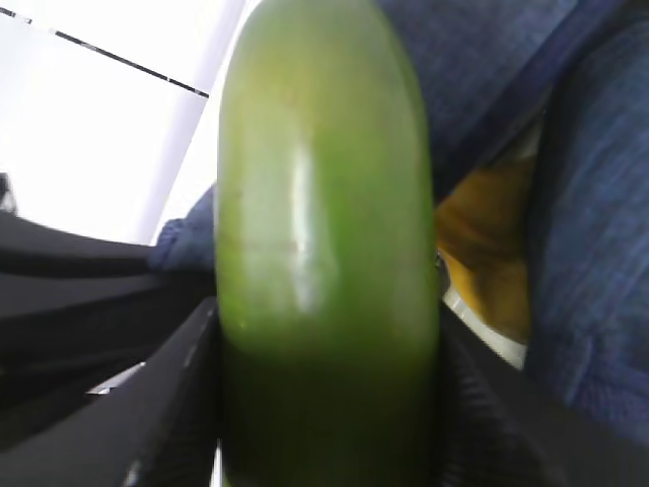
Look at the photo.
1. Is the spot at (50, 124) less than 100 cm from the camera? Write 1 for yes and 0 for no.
1
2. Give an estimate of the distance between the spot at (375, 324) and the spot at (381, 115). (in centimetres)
3.6
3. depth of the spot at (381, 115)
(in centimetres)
8.7
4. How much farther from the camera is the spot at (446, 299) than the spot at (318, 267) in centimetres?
16.0
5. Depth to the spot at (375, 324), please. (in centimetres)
8.4
